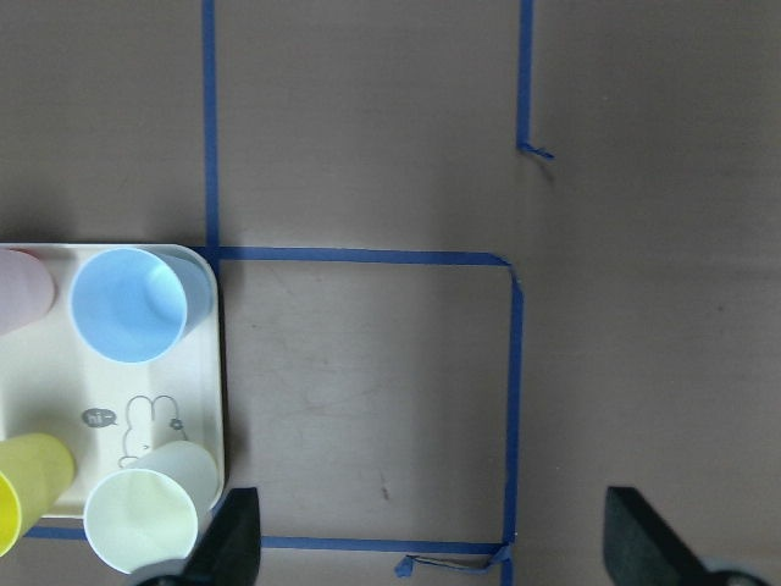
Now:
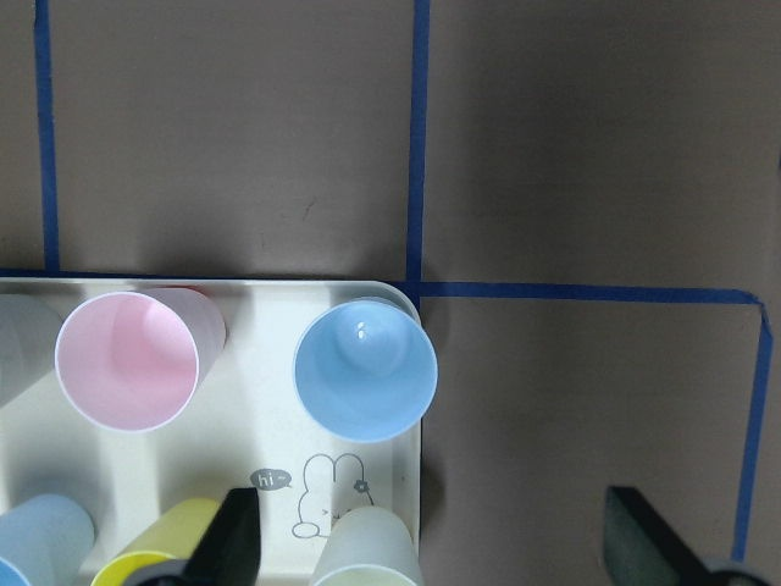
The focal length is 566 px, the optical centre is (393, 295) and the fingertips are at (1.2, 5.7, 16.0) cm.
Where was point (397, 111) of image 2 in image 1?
[192, 103]
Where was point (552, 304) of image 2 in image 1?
[331, 265]
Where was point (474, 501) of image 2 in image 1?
[273, 440]
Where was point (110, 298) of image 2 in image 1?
out of view
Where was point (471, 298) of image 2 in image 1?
[261, 260]
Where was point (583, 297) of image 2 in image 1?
[358, 259]
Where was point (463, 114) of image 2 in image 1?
[247, 105]
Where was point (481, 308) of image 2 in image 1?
[270, 269]
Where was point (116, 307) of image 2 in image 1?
out of view
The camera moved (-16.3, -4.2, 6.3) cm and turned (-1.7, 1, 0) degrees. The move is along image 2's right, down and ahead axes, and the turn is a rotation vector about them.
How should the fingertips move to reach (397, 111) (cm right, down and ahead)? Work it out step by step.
Match in image 1: (192, 103)
Lens distortion: small
Without the rotation = (192, 103) rotated by (1.7, -1, 0) degrees = (179, 83)
Parallax in x = 179 - 397 = -218 px
Pixels from centre = 179 - 393 = -214 px
Depth = (focal length * move right - pixels from centre * move ahead) / parallax = (566 * (-16.3) - (-214) * 6.3) / (-218) = (-9225.8 - (-1348.2)) / (-218) = -7877.6 / (-218) = 36.1 cm
Right of the camera = (x - centre x) * depth / focal length = (397 - 393) * 36.1 / 566 = 0.3 cm
Down from the camera = (y - centre y) * depth / focal length = (111 - 295) * 36.1 / 566 = -11.7 cm
From the fingertips = (right, down, depth) - fingertips = (0.3, -11.7, 36.1) - (1.2, 5.7, 16.0) = (-0.9, -17.4, 20.1) cm
Between the fingers? no
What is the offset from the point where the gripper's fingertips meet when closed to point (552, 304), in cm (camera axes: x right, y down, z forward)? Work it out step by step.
Match in image 1: (331, 265)
Lens distortion: small
Without the rotation = (331, 265) rotated by (1.7, -1, 0) degrees = (321, 248)
Parallax in x = 321 - 552 = -231 px
Pixels from centre = 321 - 393 = -72 px
Depth = (focal length * move right - pixels from centre * move ahead) / parallax = (566 * (-16.3) - (-72) * 6.3) / (-231) = (-9225.8 - (-453.6)) / (-231) = -8772.2 / (-231) = 38.0 cm
Right of the camera = (x - centre x) * depth / focal length = (552 - 393) * 38.0 / 566 = 10.7 cm
Down from the camera = (y - centre y) * depth / focal length = (304 - 295) * 38.0 / 566 = 0.6 cm
From the fingertips = (right, down, depth) - fingertips = (10.7, 0.6, 38.0) - (1.2, 5.7, 16.0) = (9.5, -5.1, 22.0) cm
Between the fingers? no
